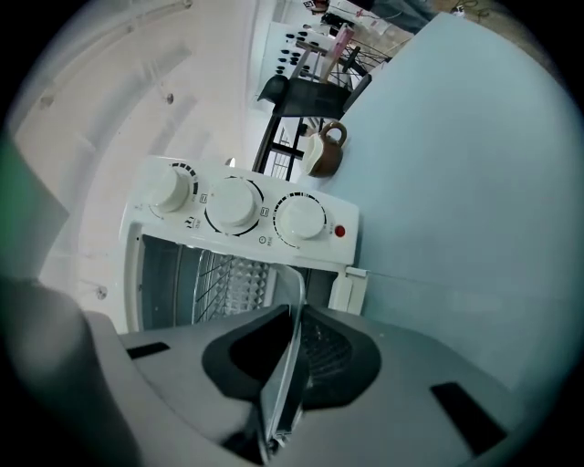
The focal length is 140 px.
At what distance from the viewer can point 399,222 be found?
4.78 inches

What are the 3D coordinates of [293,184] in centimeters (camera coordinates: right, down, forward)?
(-0.2, -5.3, 13.2)

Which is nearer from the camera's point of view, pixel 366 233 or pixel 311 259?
pixel 311 259

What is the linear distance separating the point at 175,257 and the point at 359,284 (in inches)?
8.92

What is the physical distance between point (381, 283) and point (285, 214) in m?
0.120

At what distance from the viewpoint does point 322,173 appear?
288mm

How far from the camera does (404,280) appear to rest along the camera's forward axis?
102 millimetres

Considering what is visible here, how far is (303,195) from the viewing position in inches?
5.24

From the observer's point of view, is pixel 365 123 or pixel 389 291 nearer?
pixel 389 291

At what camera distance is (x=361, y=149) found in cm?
20.1

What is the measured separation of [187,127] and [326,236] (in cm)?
464.0

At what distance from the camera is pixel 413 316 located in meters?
0.083

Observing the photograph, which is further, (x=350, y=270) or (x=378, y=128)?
(x=378, y=128)

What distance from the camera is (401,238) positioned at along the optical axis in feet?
0.381

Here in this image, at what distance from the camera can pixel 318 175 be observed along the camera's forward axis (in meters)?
0.296

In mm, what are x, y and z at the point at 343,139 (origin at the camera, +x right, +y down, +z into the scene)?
(98, -199, 234)

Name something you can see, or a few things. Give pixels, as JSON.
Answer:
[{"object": "wire rack", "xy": [214, 273]}]

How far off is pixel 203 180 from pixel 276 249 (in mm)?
94
